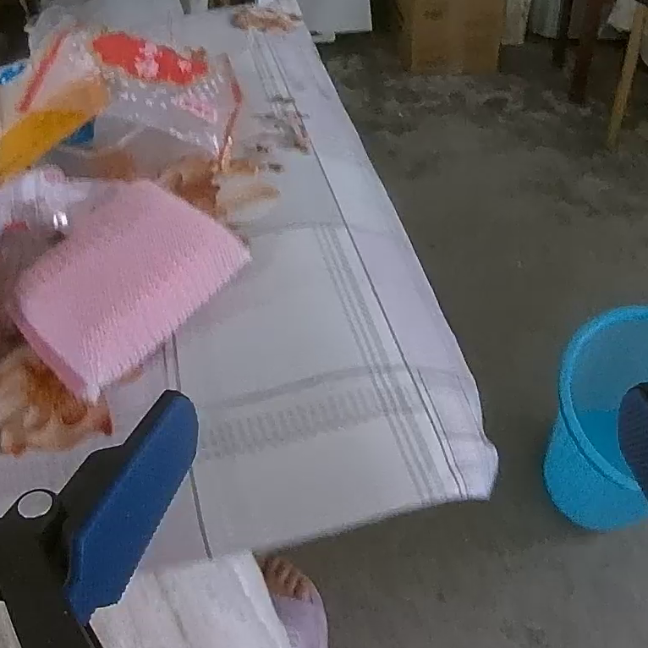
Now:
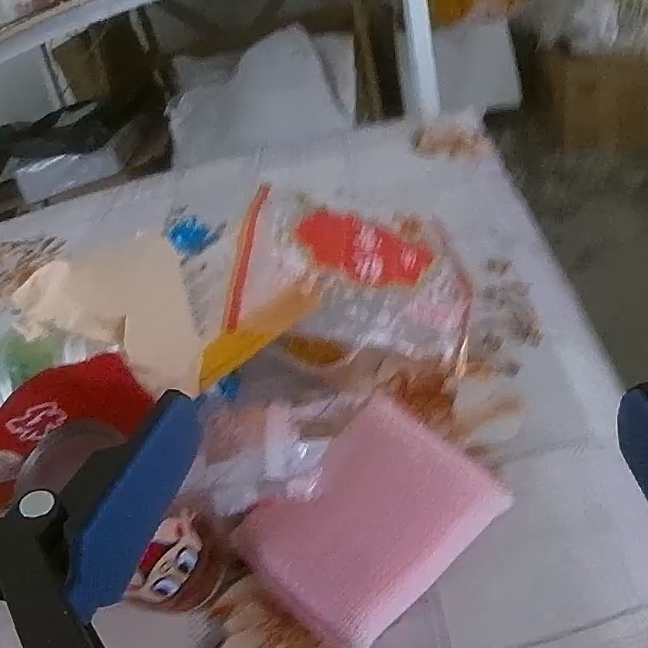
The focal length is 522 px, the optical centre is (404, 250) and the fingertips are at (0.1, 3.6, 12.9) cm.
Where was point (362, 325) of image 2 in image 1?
[134, 106]
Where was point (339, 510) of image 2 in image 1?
[87, 252]
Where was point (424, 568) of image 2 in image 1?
[162, 311]
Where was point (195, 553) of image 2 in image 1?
out of view
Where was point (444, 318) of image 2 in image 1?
[210, 111]
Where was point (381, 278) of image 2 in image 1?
[156, 76]
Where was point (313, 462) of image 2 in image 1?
[64, 198]
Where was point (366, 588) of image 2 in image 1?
[100, 318]
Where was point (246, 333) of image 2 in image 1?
[37, 115]
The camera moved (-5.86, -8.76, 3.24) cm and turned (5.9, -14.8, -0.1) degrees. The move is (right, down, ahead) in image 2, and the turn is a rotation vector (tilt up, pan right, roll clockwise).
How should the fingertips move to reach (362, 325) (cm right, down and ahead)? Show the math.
Match in image 1: (134, 106)
Lens distortion: too large to triangulate
Depth ≈ 25.4 cm
Right of the camera = (x - centre x) * depth / focal length = (362 - 404) * 25.4 / 522 = -2.0 cm
Down from the camera = (y - centre y) * depth / focal length = (325 - 250) * 25.4 / 522 = 3.6 cm
From the fingertips = (right, down, depth) - fingertips = (-2.0, 3.6, 25.4) - (0.1, 3.6, 12.9) = (-2.1, 0.0, 12.5) cm
Would the fingertips close on that exact spot? no
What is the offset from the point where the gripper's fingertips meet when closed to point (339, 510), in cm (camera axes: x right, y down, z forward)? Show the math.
Match in image 1: (87, 252)
Lens distortion: too large to triangulate
Depth ≈ 20.7 cm
Right of the camera ≈ -2.8 cm
Down from the camera ≈ 11.4 cm
From the fingertips = (right, down, depth) - fingertips = (-2.8, 11.4, 20.7) - (0.1, 3.6, 12.9) = (-2.9, 7.8, 7.8) cm
Would the fingertips close on that exact spot? no
